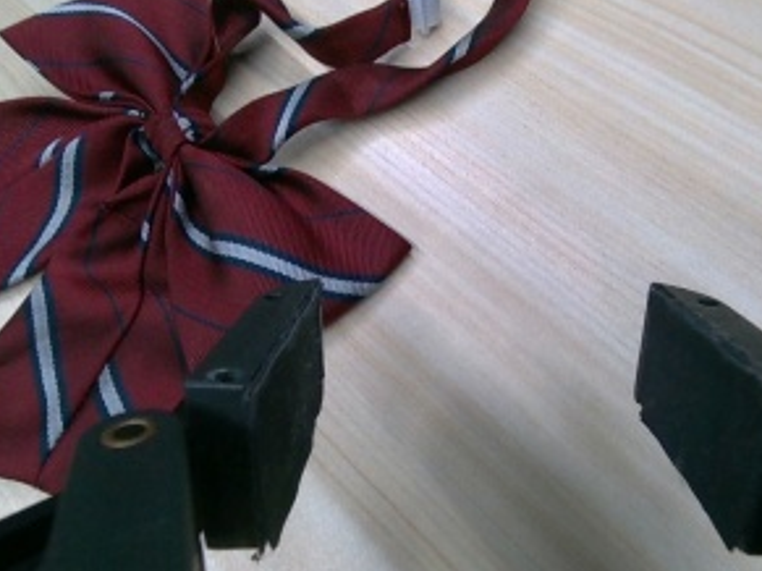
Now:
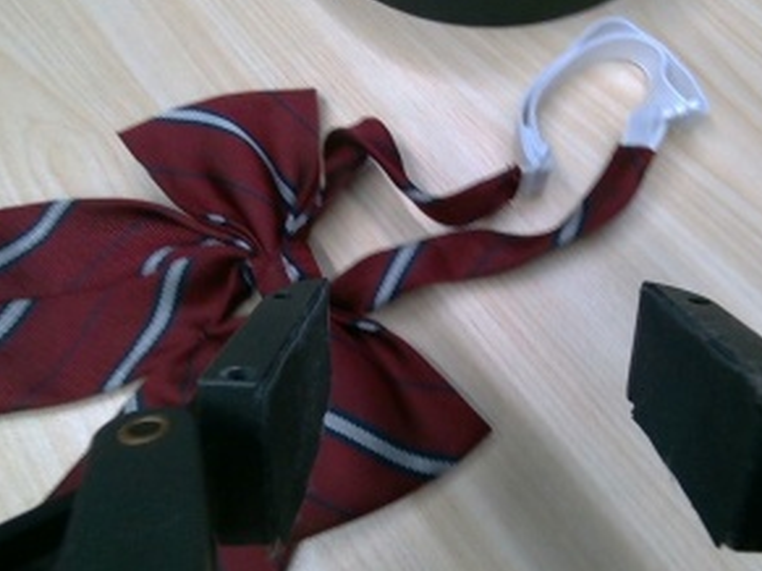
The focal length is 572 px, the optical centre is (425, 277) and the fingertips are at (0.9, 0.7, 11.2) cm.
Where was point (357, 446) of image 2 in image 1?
[272, 273]
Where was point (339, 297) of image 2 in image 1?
[233, 146]
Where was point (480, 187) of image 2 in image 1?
[366, 14]
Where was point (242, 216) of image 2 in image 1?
[132, 87]
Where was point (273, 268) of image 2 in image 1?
[166, 125]
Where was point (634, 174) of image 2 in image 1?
out of view
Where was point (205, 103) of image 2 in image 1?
out of view
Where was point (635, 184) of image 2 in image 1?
[525, 2]
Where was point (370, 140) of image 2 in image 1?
out of view
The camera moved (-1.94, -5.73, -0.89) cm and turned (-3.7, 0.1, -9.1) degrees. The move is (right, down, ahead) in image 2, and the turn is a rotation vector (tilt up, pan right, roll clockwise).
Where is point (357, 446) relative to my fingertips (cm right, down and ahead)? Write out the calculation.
In image 1: (272, 273)
Lens distortion: small
With the camera's turn undone = (272, 273) rotated by (3.7, -0.1, 9.1) degrees = (276, 212)
Shift in y = 212 - 446 = -234 px
Pixels from centre = 212 - 277 = -65 px
Depth = (focal length × move down - pixels from centre × move ahead) / shift = (572 × (-5.73) - (-65) × (-0.89)) / (-234) = (-3277.56 - 57.85) / (-234) = -3335.41 / (-234) = 14.3 cm
Right of the camera = (x - centre x) × depth / focal length = (357 - 425) × 14.3 / 572 = -1.7 cm
Down from the camera = (y - centre y) × depth / focal length = (446 - 277) × 14.3 / 572 = 4.2 cm
From the fingertips = (right, down, depth) - fingertips = (-1.7, 4.2, 14.3) - (0.9, 0.7, 11.2) = (-2.6, 3.5, 3.1) cm
Between the fingers? no
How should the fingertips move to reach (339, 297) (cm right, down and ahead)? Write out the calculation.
In image 1: (233, 146)
Lens distortion: small
With the camera's turn undone = (233, 146) rotated by (3.7, -0.1, 9.1) degrees = (255, 77)
Shift in y = 77 - 297 = -220 px
Pixels from centre = 77 - 277 = -200 px
Depth = (focal length × move down - pixels from centre × move ahead) / shift = (572 × (-5.73) - (-200) × (-0.89)) / (-220) = (-3277.56 - 178) / (-220) = -3455.56 / (-220) = 15.7 cm
Right of the camera = (x - centre x) × depth / focal length = (339 - 425) × 15.7 / 572 = -2.4 cm
Down from the camera = (y - centre y) × depth / focal length = (297 - 277) × 15.7 / 572 = 0.5 cm
From the fingertips = (right, down, depth) - fingertips = (-2.4, 0.5, 15.7) - (0.9, 0.7, 11.2) = (-3.3, -0.2, 4.5) cm
Between the fingers? no
